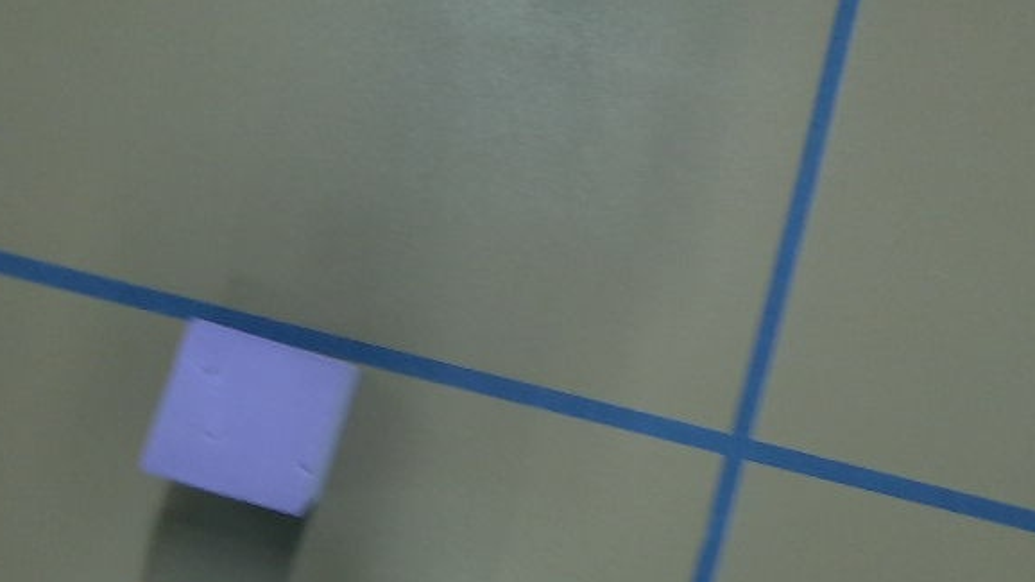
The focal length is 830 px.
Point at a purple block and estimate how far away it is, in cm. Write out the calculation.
Pixel: (253, 409)
Edges: (163, 392), (334, 444)
Size in pixels = sqrt((334 - 163)**2 + (444 - 392)**2) = 179 px
Real size ~ 6.7 cm
Distance from the camera = focal length * real size / size in pixels = 830 * 6.7 / 179 = 31.1 cm
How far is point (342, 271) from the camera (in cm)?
38.0
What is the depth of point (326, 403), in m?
0.310
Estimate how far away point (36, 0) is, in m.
0.373
